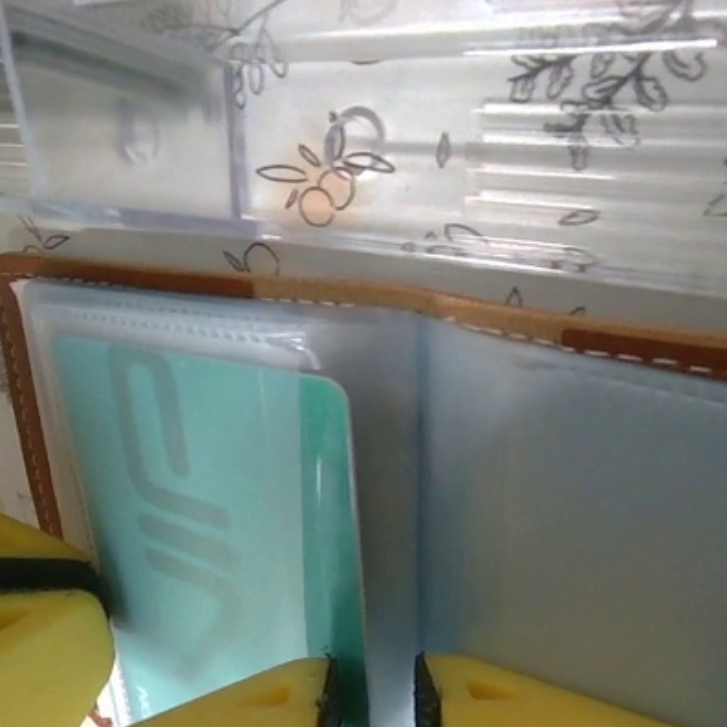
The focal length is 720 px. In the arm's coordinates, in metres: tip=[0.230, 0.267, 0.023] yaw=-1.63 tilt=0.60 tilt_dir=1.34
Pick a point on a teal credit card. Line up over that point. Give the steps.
Teal credit card: pixel (220, 528)
Going straight down, the gripper lands at: (386, 679)
Error right in the picture ≈ -0.026 m
Error up in the picture ≈ 0.016 m
Picture right, in the arm's axes = (cos(yaw), sin(yaw)) = (cos(-1.63), sin(-1.63)) = (-0.059, -0.998)
Picture up, in the arm's axes = (-sin(yaw), cos(yaw)) = (0.998, -0.059)
Move = error right · picture right + error up · picture up = -0.026 · (-0.059, -0.998) + 0.016 · (0.998, -0.059) = (0.018, 0.025) m
New position = tip + move = (0.230, 0.267) + (0.018, 0.025) = (0.248, 0.292) m
Distance to move = √(0.018² + 0.025²) = 0.031 m
Lined up before the move (within 0.02 m)? 0.031 ≥ 0.02, so no
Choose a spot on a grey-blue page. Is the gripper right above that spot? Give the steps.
Grey-blue page: pixel (694, 583)
Going straight down, the gripper lands at: (386, 679)
Error right in the picture ≈ 0.035 m
Error up in the picture ≈ 0.023 m
Picture right, in the arm's axes = (cos(yaw), sin(yaw)) = (cos(-1.63), sin(-1.63)) = (-0.059, -0.998)
Picture up, in the arm's axes = (-sin(yaw), cos(yaw)) = (0.998, -0.059)
Move = error right · picture right + error up · picture up = 0.035 · (-0.059, -0.998) + 0.023 · (0.998, -0.059) = (0.021, -0.036) m
New position = tip + move = (0.230, 0.267) + (0.021, -0.036) = (0.251, 0.231) m
Distance to move = √(0.021² + (-0.036)²) = 0.042 m
Lined up (within 0.02 m)? 0.042 ≥ 0.02, so no
